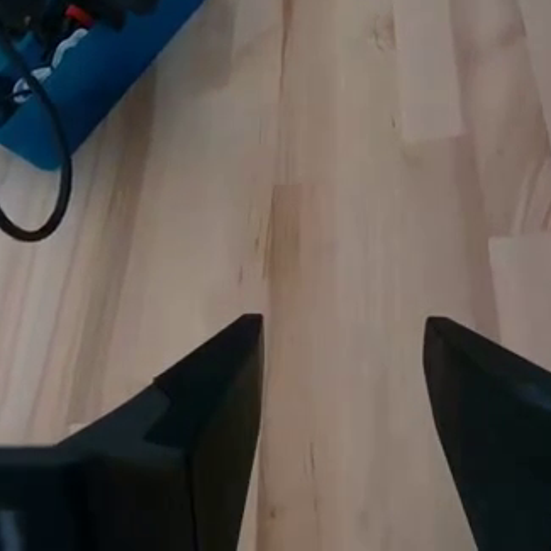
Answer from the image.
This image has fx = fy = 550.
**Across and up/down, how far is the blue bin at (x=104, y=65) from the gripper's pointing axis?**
The alignment correction needed for the blue bin at (x=104, y=65) in the end effector's frame is 18.0 cm to the left and 4.6 cm up.

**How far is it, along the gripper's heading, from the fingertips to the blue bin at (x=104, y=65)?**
The remaining forward travel before the fingers are even with the blue bin at (x=104, y=65) is 39.2 cm.

